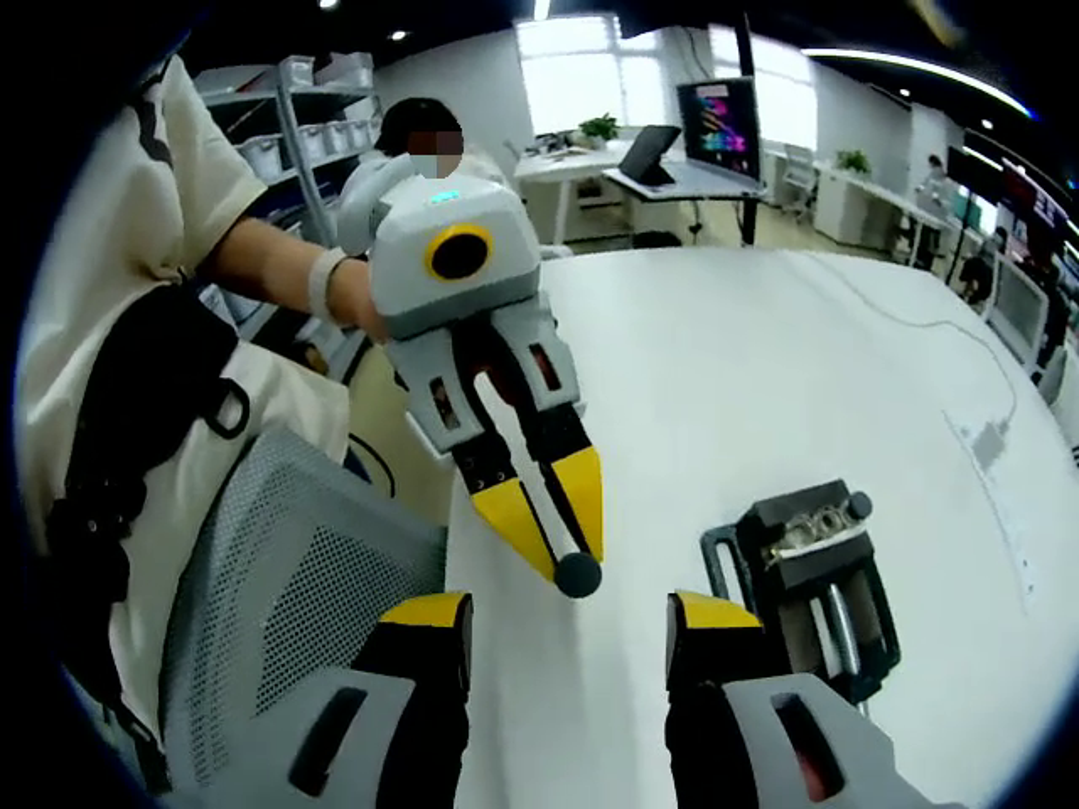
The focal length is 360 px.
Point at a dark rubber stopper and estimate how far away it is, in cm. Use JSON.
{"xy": [579, 573], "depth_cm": 13.1}
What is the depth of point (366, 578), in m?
0.207
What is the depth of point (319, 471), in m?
0.192
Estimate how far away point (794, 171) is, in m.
2.488
